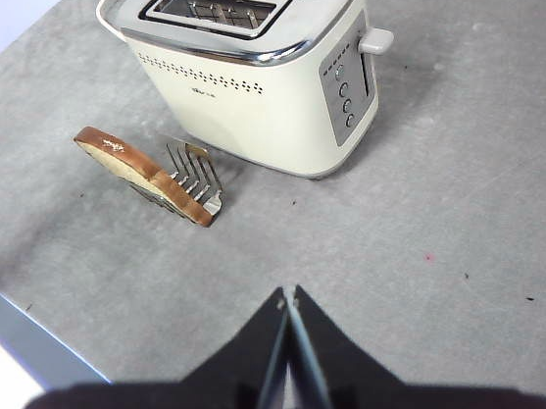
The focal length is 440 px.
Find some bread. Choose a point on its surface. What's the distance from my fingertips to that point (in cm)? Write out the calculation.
Where the fingertips would meet: pixel (292, 318), depth ≈ 12.3 cm
Bread: pixel (129, 164), depth ≈ 40.9 cm
Ahead = object depth − fingertip depth = 40.9 − 12.3 = 28.6 cm
Right of the fingertips ≈ -14.8 cm
Down from the fingertips ≈ -7.4 cm
Total distance = √(ahead² + right² + down²) = √(28.6² + (-14.8)² + (-7.4)²) = 33.0 cm
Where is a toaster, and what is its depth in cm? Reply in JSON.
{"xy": [258, 62], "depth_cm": 36.7}
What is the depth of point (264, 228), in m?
0.49
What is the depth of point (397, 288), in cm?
41.3
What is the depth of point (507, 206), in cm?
42.8
